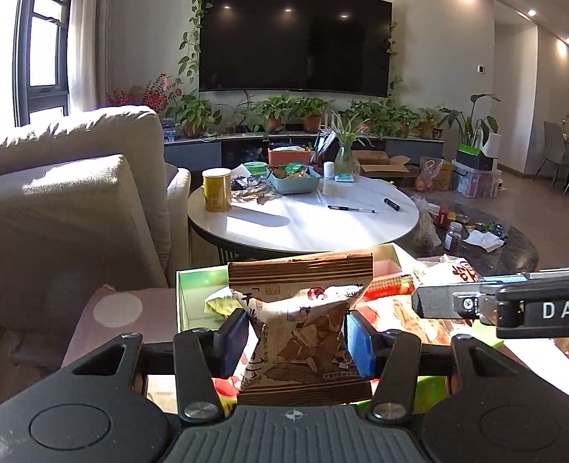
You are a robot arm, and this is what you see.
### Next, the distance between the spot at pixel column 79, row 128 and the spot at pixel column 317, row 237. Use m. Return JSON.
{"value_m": 0.6}

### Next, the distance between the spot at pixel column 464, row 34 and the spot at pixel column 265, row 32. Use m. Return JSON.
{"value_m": 2.1}

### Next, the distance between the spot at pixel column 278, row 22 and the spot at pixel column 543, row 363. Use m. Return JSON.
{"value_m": 2.6}

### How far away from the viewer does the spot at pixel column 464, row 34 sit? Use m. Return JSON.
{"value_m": 2.5}

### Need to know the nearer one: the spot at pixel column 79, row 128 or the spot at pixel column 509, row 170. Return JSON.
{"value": "spot at pixel column 79, row 128"}

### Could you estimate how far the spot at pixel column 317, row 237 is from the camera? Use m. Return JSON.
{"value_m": 0.8}

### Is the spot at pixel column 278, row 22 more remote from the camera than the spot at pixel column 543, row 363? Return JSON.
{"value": true}

